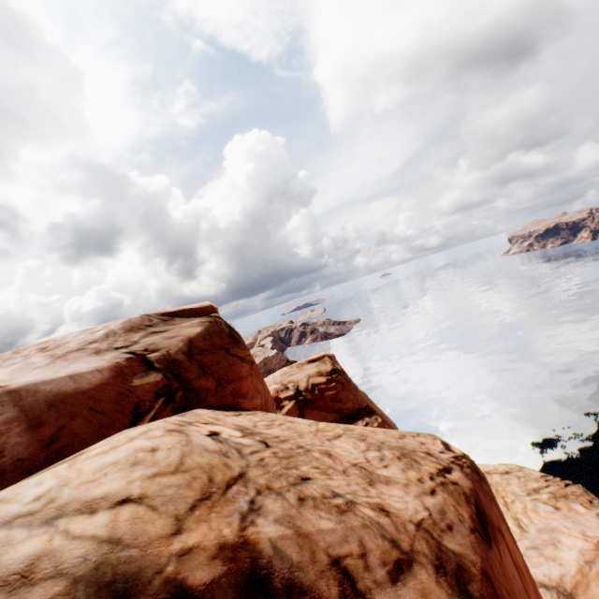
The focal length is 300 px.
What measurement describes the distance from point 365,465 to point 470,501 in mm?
2205

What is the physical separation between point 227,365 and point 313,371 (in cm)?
1892

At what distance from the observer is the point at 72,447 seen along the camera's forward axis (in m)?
5.95

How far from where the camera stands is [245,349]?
40.3 ft

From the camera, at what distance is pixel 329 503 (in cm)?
461

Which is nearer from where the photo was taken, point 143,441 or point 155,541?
point 155,541

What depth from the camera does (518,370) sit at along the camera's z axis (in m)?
53.9

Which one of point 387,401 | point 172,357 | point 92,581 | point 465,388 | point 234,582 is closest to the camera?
point 92,581

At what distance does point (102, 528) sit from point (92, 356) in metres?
7.35

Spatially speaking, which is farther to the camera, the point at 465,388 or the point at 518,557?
the point at 465,388

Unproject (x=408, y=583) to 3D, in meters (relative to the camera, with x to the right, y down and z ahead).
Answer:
(1.34, 3.48, 3.67)

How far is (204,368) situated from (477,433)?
147 ft

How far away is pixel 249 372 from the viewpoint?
1143 cm

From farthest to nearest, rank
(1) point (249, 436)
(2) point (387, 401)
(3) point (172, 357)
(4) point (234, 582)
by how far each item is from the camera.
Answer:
(2) point (387, 401) > (3) point (172, 357) > (1) point (249, 436) > (4) point (234, 582)

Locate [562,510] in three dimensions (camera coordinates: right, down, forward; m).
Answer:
(10.58, 8.47, 12.02)

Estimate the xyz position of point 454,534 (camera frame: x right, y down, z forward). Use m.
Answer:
(2.53, 3.85, 4.90)

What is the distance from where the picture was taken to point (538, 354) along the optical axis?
57.0m

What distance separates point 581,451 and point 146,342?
4562cm

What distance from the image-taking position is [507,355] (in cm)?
6072

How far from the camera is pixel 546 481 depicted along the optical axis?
13711mm

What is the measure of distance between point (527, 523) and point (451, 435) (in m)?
35.3

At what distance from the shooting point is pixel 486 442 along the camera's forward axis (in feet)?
129

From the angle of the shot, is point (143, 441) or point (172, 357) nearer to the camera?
point (143, 441)
